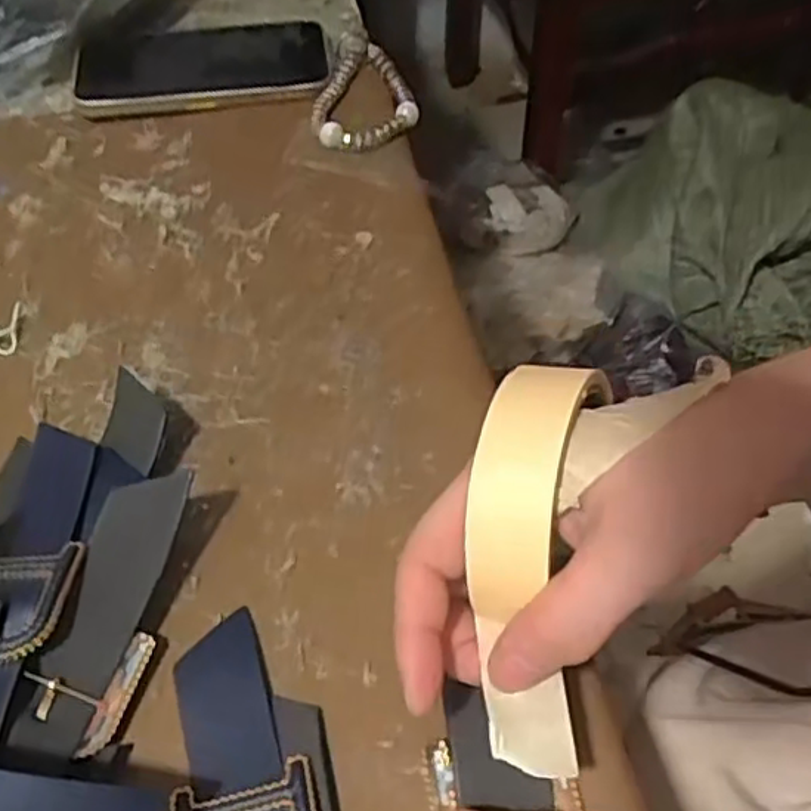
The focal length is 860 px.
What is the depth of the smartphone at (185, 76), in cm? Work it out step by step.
Edges: (73, 83), (329, 57)
True size parallel to the image plane ~ 16.3 cm
Size in pixels = sqrt((329 - 73)**2 + (83 - 57)**2) = 257 px
Distance = focal length * true size / size in pixels = 860 * 16.3 / 257 = 54.5 cm
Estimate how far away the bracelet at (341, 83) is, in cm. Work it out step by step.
Edges: (361, 31), (361, 153)
True size parallel to the image plane ~ 7.4 cm
Size in pixels = 153 - 31 = 122 px
Distance = focal length * true size / size in pixels = 860 * 7.4 / 122 = 52.2 cm
